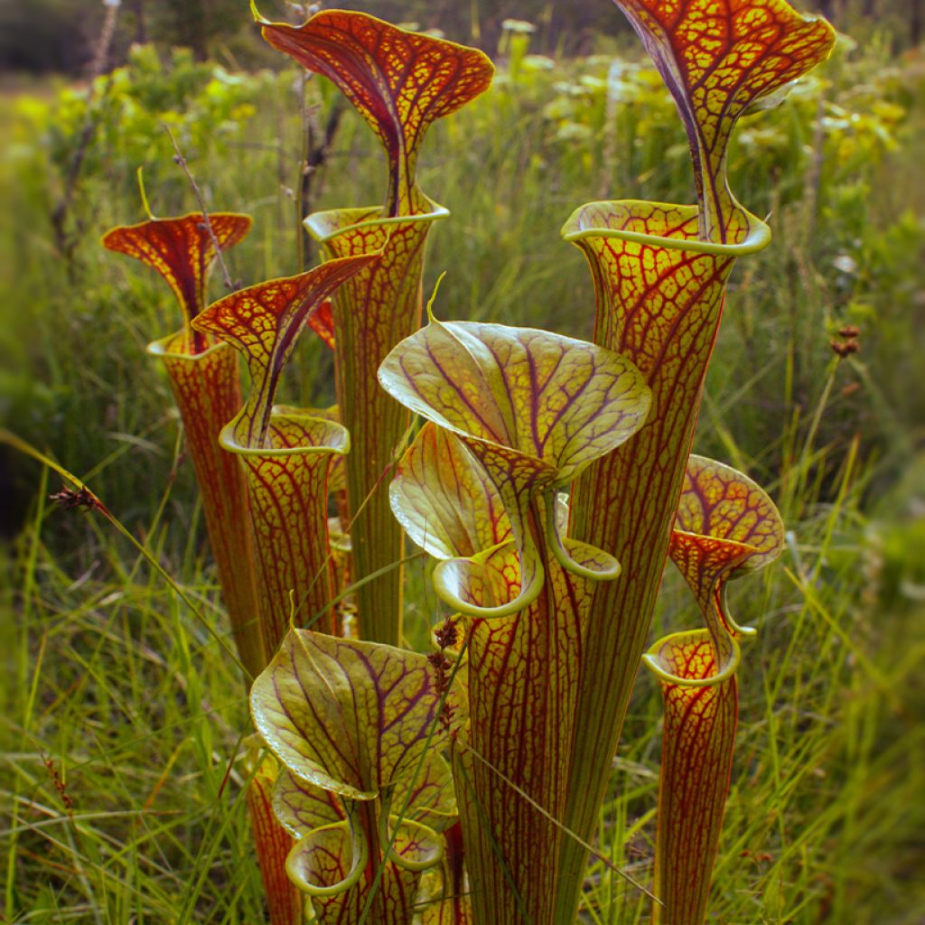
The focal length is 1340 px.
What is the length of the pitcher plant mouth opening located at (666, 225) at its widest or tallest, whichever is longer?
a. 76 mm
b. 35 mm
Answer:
a. 76 mm
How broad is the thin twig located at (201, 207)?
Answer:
2 mm
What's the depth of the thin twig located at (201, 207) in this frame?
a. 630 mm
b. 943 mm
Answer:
a. 630 mm
